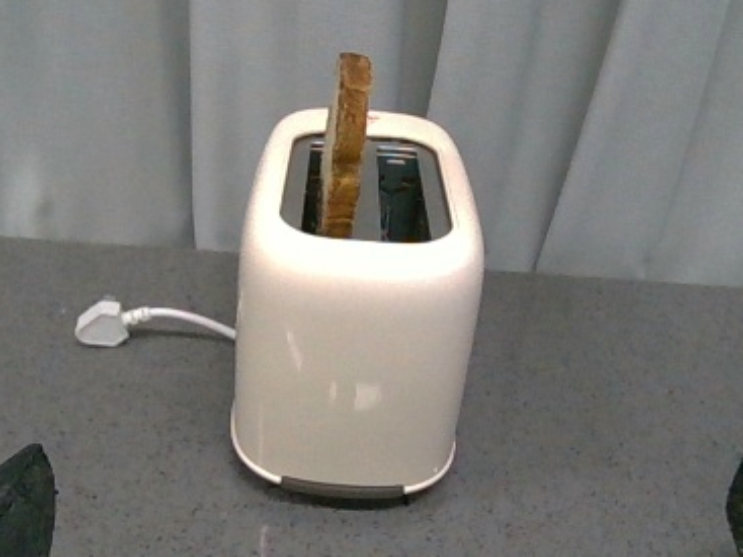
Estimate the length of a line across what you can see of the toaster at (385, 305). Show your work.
Physical size ~ 12.3 cm
Opposite edges: (239, 296), (475, 312)
Size in pixels = sqrt((475 - 239)**2 + (312 - 296)**2) = 237 px
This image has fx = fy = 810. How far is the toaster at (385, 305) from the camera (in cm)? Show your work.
Distance = focal length * physical size / size in pixels = 810 * 12.3 / 237 = 42.0 cm
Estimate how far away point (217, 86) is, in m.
0.648
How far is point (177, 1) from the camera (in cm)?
62.4
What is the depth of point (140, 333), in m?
0.616
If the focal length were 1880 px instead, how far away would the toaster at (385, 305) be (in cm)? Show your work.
Distance = focal length * physical size / size in pixels = 1880 * 12.3 / 237 = 97.6 cm
